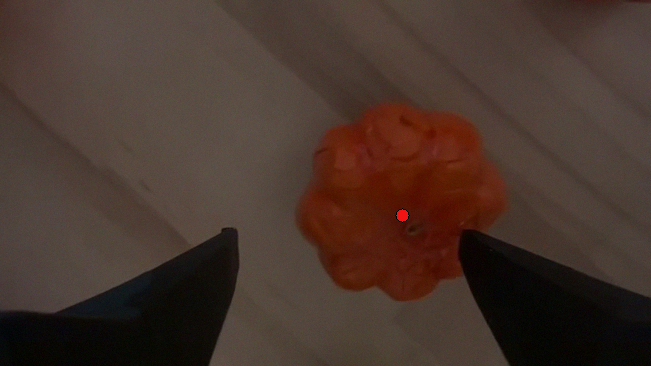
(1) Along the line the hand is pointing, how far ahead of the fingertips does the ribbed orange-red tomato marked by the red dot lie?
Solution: 6 mm
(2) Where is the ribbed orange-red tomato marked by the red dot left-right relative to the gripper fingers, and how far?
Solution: right 17 mm
